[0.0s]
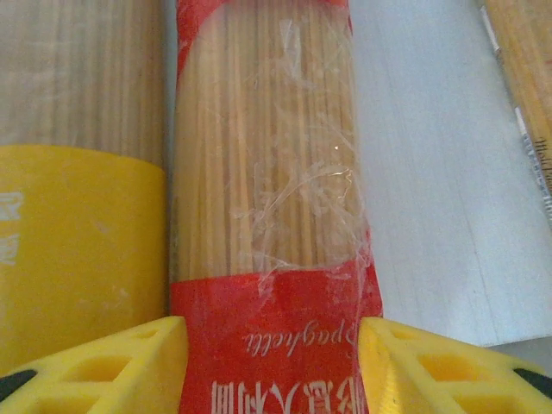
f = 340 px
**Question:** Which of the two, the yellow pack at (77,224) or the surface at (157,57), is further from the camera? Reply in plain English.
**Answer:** Of the yellow pack at (77,224) and the surface at (157,57), the one with the larger depth is the surface at (157,57).

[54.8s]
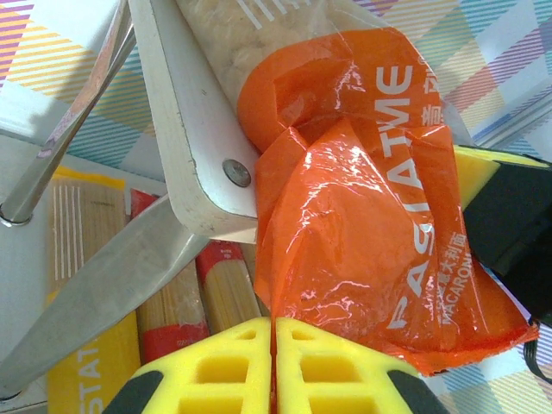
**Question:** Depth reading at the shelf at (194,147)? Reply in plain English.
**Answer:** The distance between the lens and the shelf at (194,147) is 115 millimetres.

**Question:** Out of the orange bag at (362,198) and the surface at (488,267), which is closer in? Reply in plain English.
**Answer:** In the depth comparison of the orange bag at (362,198) and the surface at (488,267), the closer one is the orange bag at (362,198).

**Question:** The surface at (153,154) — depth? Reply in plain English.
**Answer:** Seen from the camera, the surface at (153,154) lies at a depth of 569 millimetres.

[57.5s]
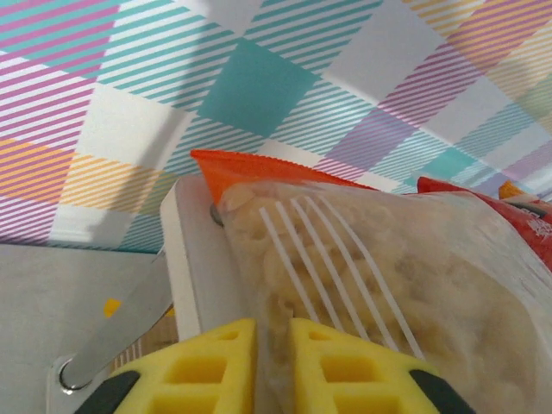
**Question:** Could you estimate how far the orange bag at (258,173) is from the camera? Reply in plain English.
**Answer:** In this image, the depth of the orange bag at (258,173) is roughly 153 millimetres.

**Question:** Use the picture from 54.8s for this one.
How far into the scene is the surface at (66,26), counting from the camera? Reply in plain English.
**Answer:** From the look of it, the surface at (66,26) is 376 millimetres from the camera.

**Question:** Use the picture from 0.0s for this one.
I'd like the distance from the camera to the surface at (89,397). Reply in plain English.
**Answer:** The surface at (89,397) sits 56 millimetres from the camera.

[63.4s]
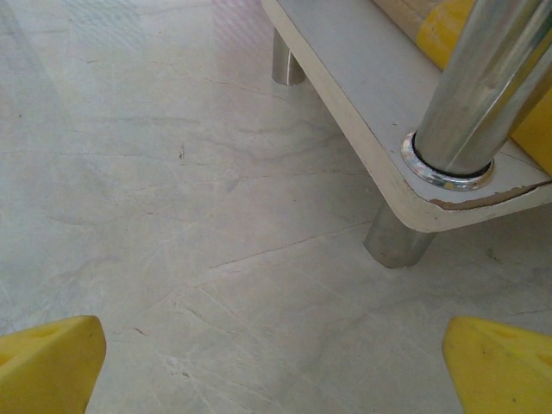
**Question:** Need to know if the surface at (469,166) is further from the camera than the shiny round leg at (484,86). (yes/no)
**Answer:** Yes

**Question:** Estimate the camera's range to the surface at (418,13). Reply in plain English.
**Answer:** From the look of it, the surface at (418,13) is 171 millimetres from the camera.

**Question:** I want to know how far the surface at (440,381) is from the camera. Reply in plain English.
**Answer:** From the lens, the surface at (440,381) is about 133 millimetres away.

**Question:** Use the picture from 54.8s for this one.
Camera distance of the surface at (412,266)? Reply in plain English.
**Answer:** The distance between the lens and the surface at (412,266) is 126 millimetres.

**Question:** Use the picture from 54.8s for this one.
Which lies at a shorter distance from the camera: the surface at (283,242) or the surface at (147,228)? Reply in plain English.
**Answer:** Comparing how far the surface at (283,242) and the surface at (147,228) are from the camera, the nearer is the surface at (283,242).

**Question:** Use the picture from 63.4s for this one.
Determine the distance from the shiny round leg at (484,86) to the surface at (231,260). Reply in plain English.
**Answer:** The surface at (231,260) lies at a distance from the shiny round leg at (484,86) of about 122 millimetres.

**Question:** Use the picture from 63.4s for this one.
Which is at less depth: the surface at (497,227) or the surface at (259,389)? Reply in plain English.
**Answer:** Of the surface at (497,227) and the surface at (259,389), the lower depth value goes to the surface at (259,389).

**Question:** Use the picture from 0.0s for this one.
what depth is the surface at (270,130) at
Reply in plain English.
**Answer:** From the lens, the surface at (270,130) is about 121 millimetres away.

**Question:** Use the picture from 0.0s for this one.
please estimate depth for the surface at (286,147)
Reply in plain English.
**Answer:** The camera's distance to the surface at (286,147) comes out to 119 millimetres.

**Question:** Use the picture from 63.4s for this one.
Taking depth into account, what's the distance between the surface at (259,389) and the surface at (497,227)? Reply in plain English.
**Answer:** The distance from the surface at (259,389) to the surface at (497,227) is 147 millimetres.

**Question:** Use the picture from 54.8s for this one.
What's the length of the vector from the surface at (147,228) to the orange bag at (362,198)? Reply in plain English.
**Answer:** A string stretched from the surface at (147,228) to the orange bag at (362,198) would measure 89 millimetres.

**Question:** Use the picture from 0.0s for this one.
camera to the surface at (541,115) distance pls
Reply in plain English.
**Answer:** The camera's distance to the surface at (541,115) comes out to 168 millimetres.

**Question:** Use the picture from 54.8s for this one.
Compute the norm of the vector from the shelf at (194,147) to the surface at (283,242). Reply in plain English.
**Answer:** The shelf at (194,147) and the surface at (283,242) are 45 millimetres apart.

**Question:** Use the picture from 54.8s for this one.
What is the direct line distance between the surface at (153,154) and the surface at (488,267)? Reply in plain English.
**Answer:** The surface at (153,154) and the surface at (488,267) sit about 516 millimetres from each other.

